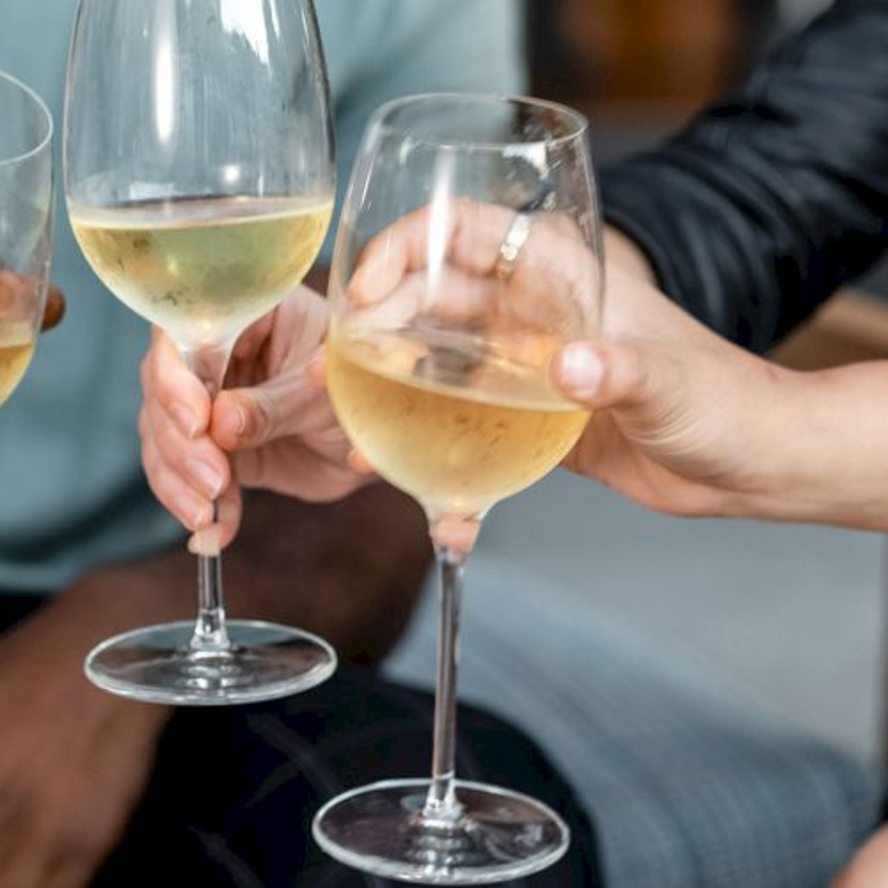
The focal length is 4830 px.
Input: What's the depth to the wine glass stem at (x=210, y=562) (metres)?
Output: 1.41
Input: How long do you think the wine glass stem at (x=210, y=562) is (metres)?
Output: 0.09
